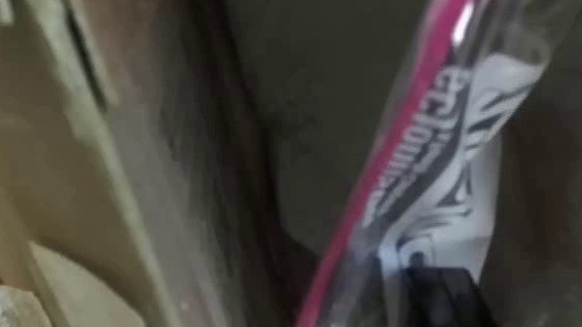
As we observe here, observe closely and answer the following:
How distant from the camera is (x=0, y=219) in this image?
16.5 centimetres

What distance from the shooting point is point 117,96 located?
0.355 ft

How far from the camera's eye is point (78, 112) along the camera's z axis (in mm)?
105

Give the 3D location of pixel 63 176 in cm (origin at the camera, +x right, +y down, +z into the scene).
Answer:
(-3.7, 0.2, 12.2)

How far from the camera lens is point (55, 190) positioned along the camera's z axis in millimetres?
128

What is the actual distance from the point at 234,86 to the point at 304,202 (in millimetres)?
59

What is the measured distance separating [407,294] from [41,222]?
7.5 cm

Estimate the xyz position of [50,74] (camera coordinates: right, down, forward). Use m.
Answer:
(-0.033, -0.012, 0.105)

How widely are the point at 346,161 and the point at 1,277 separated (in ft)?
0.51

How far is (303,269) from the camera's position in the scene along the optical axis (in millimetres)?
355

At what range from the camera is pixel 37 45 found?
104 mm

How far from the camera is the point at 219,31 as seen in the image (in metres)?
0.30

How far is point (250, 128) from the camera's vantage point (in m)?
0.33

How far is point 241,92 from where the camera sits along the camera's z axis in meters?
0.32

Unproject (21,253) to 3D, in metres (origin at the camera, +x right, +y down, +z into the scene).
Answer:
(-0.060, 0.020, 0.166)

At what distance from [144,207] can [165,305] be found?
0.02m
